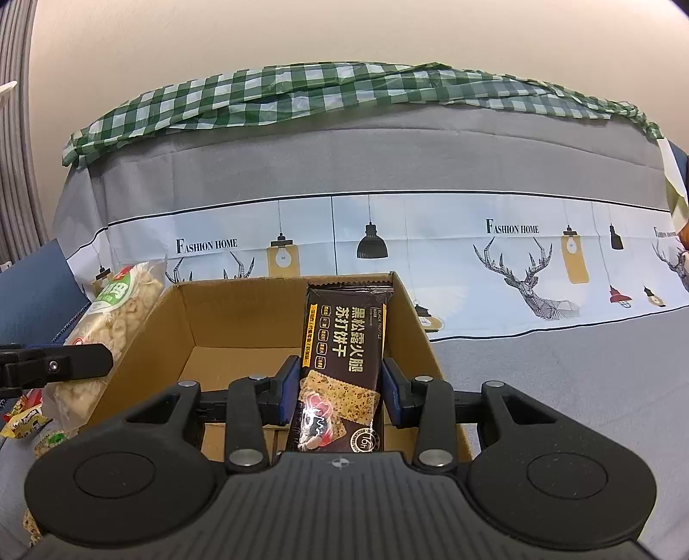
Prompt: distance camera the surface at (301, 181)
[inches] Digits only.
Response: 22.9

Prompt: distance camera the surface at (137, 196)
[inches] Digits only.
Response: 21.9

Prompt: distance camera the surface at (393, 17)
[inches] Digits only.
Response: 22.3

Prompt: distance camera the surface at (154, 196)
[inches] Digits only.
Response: 22.3

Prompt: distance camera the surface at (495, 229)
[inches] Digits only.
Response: 23.5

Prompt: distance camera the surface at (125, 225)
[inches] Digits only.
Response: 22.0

